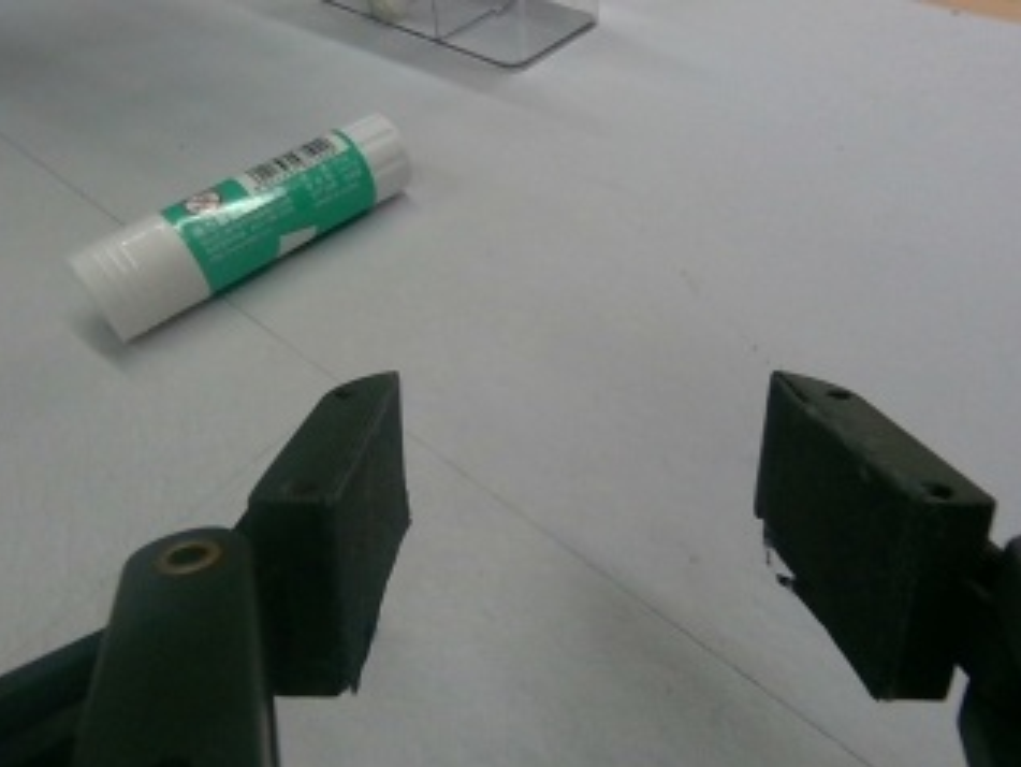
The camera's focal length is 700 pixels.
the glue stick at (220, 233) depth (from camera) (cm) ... 18.5
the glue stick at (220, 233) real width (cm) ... 2.4
